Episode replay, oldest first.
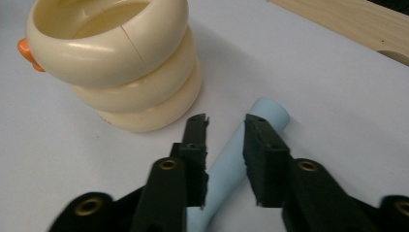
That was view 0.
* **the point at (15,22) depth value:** 302 mm
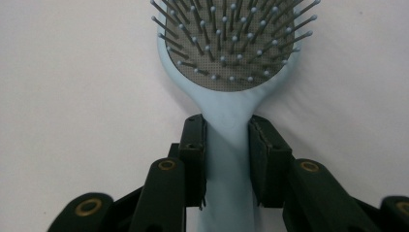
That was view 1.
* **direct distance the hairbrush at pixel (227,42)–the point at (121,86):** 74 mm
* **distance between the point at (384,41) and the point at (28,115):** 211 mm
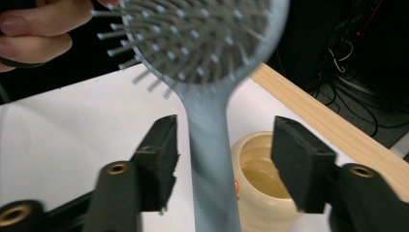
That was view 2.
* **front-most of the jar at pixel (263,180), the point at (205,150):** the point at (205,150)
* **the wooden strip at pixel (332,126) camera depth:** 416 mm
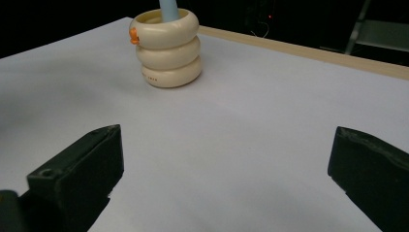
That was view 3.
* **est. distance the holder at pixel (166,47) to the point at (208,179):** 187 mm
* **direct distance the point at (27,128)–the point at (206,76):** 275 mm
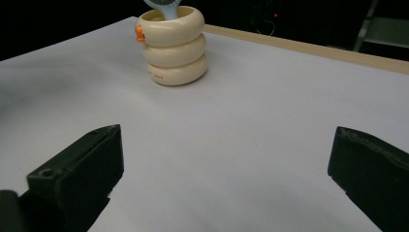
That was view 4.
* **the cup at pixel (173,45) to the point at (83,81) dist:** 200 mm
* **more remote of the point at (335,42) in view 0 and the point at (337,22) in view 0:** the point at (337,22) in view 0
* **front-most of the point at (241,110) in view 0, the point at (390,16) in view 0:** the point at (241,110) in view 0
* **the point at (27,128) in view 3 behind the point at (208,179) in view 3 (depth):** 80 mm
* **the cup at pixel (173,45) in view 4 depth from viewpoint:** 292 mm
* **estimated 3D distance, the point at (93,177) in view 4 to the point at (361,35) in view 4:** 1661 mm
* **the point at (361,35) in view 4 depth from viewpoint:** 1286 mm
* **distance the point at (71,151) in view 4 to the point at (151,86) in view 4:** 293 mm
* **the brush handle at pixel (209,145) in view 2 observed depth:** 91 mm
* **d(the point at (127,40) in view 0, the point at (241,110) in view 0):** 114 mm
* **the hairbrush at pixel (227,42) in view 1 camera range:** 83 mm
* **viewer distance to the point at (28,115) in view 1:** 134 mm
